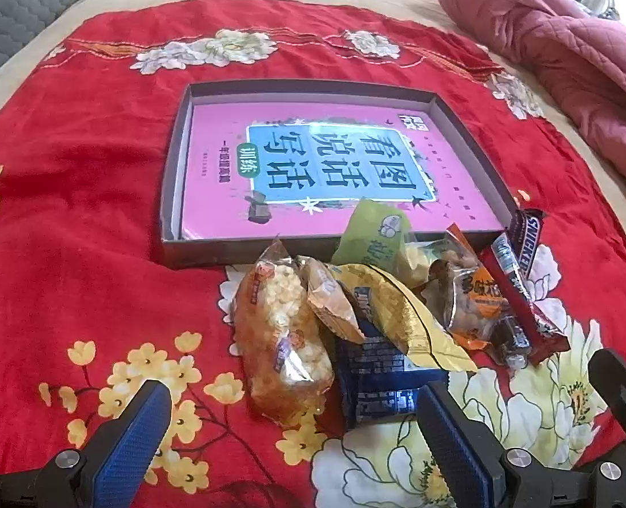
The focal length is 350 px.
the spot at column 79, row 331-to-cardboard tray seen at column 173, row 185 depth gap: 0.075 m.
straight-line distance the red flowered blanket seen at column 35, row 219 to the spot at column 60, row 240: 0.059 m.
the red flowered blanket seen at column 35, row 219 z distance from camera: 0.243 m.
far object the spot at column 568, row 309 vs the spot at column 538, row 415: The spot at column 568, row 309.
